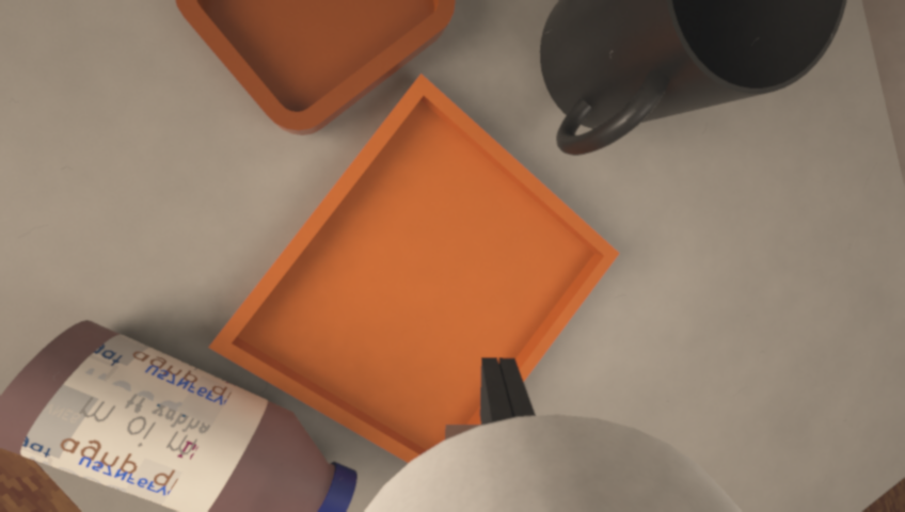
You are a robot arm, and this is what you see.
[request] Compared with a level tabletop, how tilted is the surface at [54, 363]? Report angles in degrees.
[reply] About 45°.
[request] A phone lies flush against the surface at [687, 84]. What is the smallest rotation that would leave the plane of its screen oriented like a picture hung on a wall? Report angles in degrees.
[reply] About 0°.
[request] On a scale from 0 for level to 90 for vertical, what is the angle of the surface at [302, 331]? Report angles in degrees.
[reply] About 0°.
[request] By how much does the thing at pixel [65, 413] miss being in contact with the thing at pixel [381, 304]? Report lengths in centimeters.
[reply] About 0.7 cm.
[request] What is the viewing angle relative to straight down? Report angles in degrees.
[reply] About 16°.
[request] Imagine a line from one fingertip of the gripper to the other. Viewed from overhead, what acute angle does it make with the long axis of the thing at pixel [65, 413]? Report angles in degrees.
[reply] About 33°.
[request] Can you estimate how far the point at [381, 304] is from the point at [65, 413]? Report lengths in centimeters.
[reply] About 14.3 cm.
